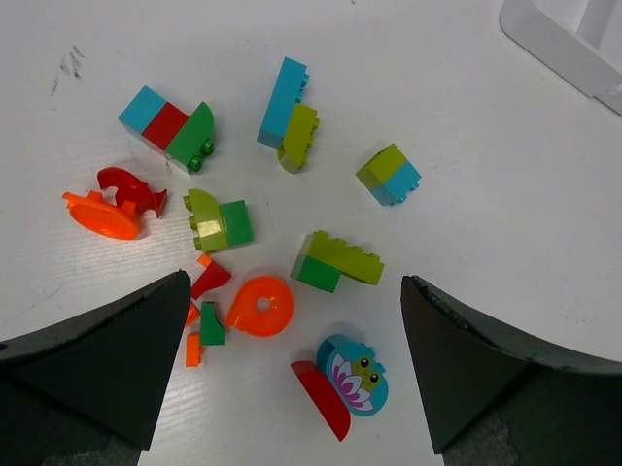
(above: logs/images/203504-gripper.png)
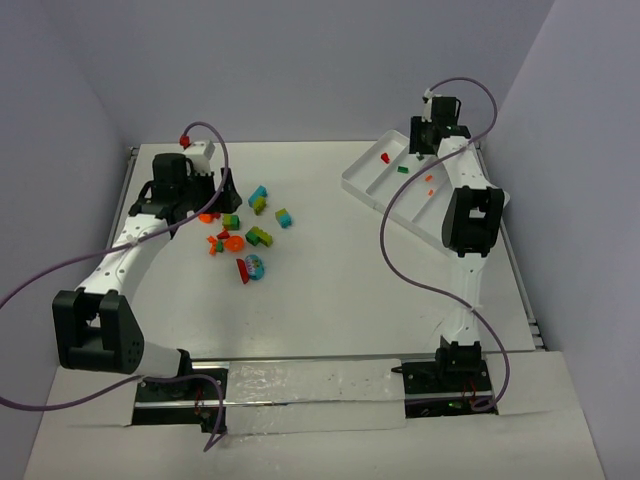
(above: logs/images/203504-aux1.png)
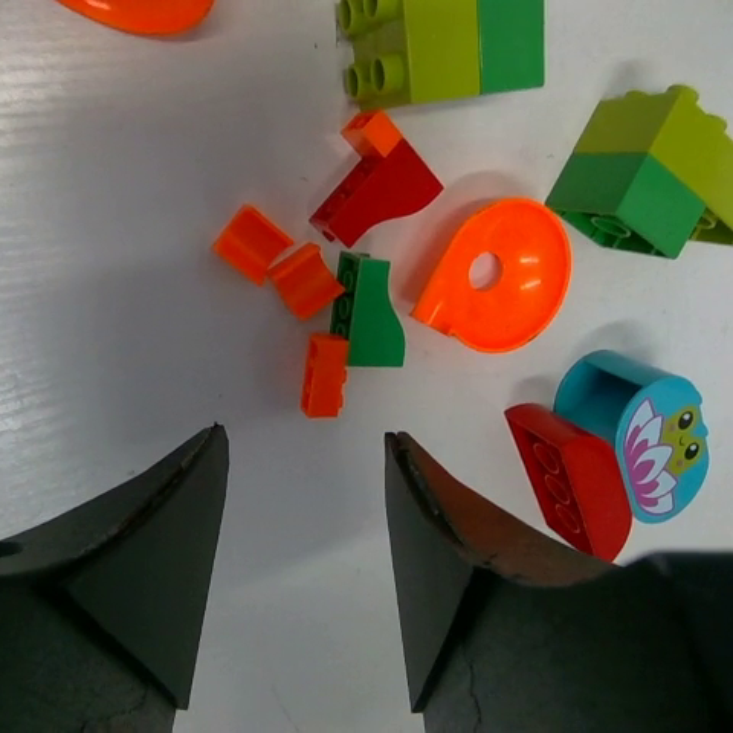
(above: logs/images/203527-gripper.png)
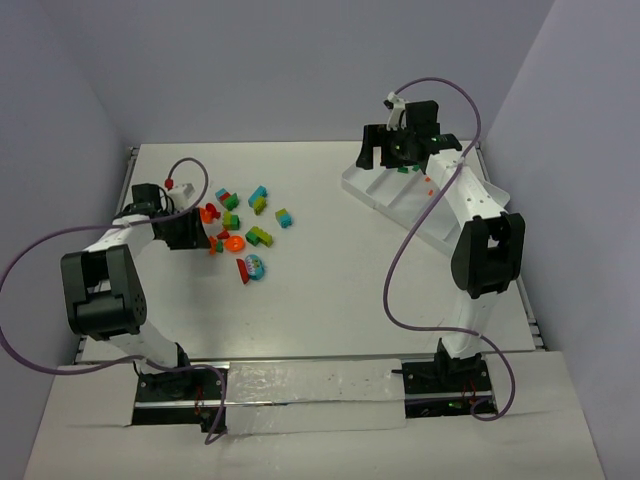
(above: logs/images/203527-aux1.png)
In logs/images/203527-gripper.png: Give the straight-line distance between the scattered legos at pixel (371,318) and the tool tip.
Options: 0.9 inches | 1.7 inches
1.7 inches

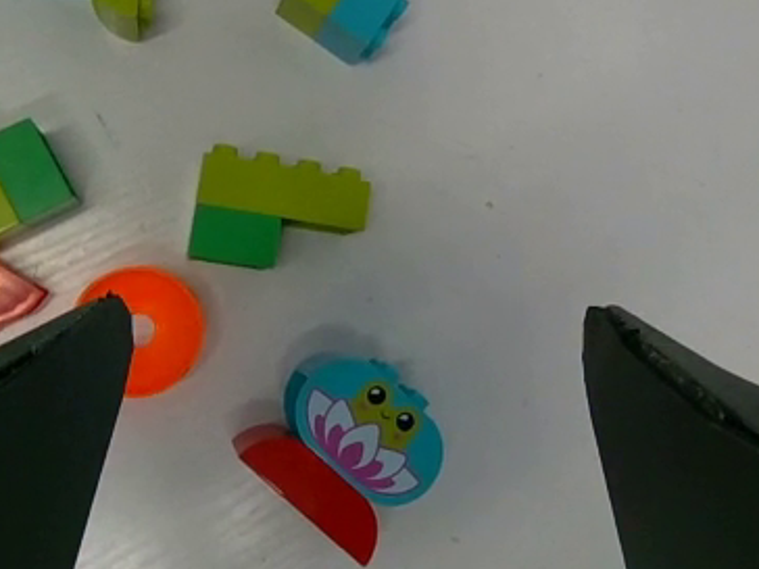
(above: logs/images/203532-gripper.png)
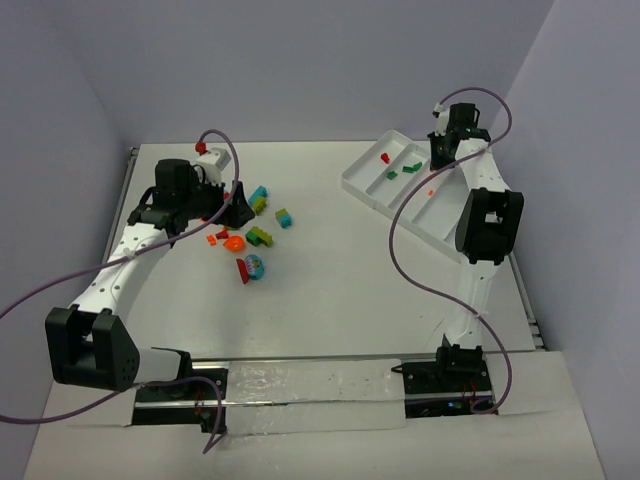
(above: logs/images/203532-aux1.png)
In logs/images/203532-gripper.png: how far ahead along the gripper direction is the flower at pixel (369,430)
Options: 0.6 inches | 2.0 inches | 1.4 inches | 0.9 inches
2.0 inches

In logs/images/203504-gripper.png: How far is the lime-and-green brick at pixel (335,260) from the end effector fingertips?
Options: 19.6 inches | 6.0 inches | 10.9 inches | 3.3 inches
6.0 inches

